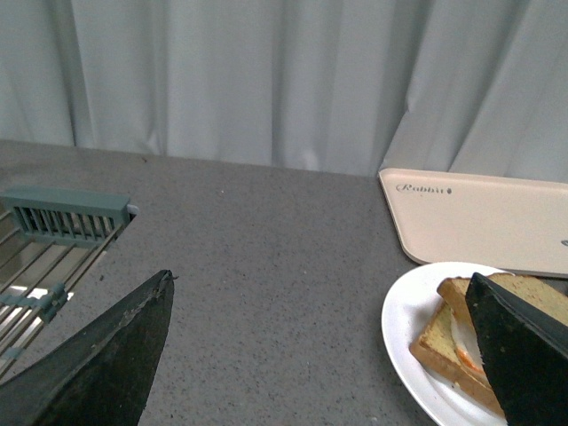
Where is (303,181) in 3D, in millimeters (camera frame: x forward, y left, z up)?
(646, -35, 67)

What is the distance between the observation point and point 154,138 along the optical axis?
0.69m

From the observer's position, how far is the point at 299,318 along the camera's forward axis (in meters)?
0.38

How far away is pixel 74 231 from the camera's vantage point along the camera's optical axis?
1.868ft

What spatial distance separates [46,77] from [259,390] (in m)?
0.67

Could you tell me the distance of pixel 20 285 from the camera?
1.553 feet

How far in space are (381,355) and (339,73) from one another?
1.424 ft

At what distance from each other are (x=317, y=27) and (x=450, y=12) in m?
0.19

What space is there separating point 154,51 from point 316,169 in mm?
349

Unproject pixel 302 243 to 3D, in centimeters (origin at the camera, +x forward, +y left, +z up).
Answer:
(48.9, -2.5, -3.5)

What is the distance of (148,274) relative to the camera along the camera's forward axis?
1.381ft

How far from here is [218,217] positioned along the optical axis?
531 mm

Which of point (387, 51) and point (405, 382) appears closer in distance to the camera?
point (405, 382)

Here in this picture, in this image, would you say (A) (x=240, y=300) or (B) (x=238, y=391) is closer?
(B) (x=238, y=391)

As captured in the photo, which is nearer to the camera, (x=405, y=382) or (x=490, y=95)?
(x=405, y=382)

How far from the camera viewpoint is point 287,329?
364 millimetres

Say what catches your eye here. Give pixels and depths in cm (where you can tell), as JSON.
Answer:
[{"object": "stacked slices", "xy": [444, 337], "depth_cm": 32.3}, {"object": "grey-green wire rack", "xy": [62, 223]}, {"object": "plate", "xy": [404, 324], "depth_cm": 34.9}]

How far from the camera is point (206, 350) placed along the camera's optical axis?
0.34m
